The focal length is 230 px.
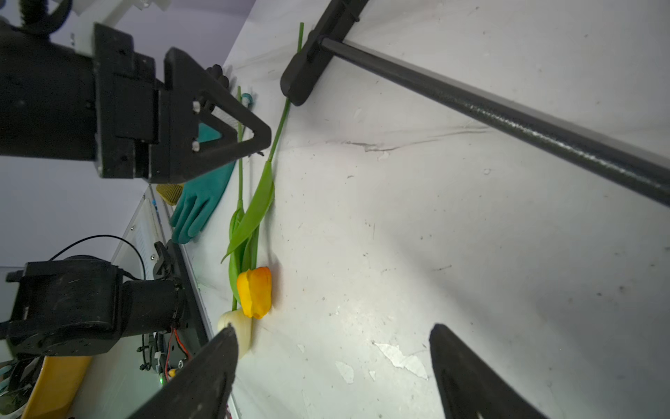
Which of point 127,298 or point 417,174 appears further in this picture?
point 127,298

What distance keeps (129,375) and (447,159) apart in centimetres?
54.5

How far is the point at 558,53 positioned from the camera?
14.7 centimetres

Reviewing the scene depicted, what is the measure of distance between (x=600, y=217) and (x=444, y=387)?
11.9 centimetres

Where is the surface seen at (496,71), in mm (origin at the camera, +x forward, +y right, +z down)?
(166, 117, -88)

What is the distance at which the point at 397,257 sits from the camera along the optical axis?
0.582 ft

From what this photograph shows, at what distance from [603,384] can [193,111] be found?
24.5cm

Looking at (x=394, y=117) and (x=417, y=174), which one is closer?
(x=417, y=174)

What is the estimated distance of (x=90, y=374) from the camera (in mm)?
469

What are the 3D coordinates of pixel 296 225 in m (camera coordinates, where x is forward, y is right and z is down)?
(0.243, -0.036, 0.020)

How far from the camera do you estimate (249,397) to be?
0.230 m

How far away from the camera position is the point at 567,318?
4.77 inches

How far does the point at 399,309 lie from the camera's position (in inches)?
6.64

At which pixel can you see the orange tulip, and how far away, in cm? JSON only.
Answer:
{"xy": [255, 290], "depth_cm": 22.5}

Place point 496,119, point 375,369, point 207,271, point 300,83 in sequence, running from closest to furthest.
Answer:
point 496,119, point 375,369, point 300,83, point 207,271

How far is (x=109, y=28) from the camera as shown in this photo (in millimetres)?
104

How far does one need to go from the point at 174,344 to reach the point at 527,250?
402 mm

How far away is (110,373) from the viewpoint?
420 millimetres
